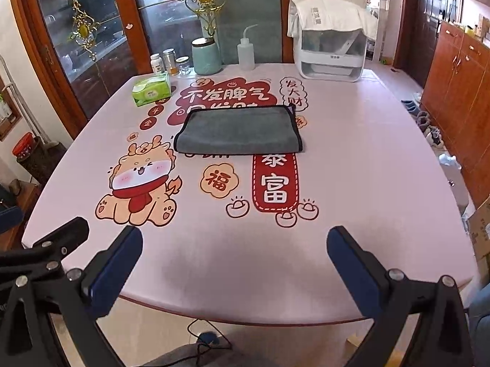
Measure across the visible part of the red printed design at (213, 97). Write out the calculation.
Actual span ≈ 32.2 cm
Opposite edges: (176, 105), (269, 85)
Apparent span = √((269 − 176)² + (105 − 85)²) = 95 px
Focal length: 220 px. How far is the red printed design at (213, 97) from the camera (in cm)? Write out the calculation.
Distance = focal length × actual span / apparent span = 220 × 32.2 / 95 = 74.6 cm
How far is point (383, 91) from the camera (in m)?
0.652
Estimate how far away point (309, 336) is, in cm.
74.1
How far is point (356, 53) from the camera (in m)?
0.614
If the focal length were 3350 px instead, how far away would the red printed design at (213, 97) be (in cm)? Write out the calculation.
Distance = focal length × actual span / apparent span = 3350 × 32.2 / 95 = 1135.5 cm
